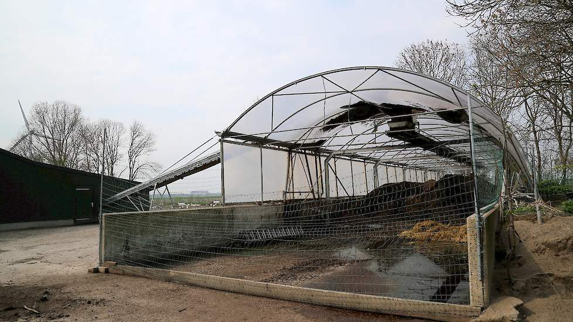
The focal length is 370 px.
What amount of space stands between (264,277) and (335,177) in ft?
32.6

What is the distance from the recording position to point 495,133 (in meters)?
10.2

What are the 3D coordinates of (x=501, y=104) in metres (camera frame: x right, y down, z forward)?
(4.97, -1.30, 8.57)

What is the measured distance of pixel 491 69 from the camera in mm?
14250

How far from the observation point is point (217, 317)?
14.9 feet

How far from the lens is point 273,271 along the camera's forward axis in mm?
6910

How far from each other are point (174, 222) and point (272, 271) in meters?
2.84

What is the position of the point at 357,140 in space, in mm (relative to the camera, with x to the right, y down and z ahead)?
(2619, -772, 13789)

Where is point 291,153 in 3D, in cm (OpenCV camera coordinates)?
(18, -26, 1322)

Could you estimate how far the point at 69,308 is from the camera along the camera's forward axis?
16.4 feet

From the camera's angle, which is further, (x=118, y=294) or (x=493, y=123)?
(x=493, y=123)

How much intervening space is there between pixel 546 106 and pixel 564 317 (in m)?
6.83

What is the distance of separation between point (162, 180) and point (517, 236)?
12.1 m

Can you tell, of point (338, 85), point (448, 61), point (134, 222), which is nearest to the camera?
point (134, 222)

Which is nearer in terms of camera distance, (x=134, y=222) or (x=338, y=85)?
(x=134, y=222)

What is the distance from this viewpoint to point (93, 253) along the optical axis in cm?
962

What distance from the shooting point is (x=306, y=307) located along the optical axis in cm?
477

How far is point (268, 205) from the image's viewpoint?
10898 millimetres

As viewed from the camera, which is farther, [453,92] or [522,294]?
[453,92]

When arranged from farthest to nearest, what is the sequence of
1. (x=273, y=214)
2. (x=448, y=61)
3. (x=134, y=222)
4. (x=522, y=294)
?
(x=448, y=61) → (x=273, y=214) → (x=134, y=222) → (x=522, y=294)

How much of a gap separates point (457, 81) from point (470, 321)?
1909 cm

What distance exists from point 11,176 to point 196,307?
15.4 metres

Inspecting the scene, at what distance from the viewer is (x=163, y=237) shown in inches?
326
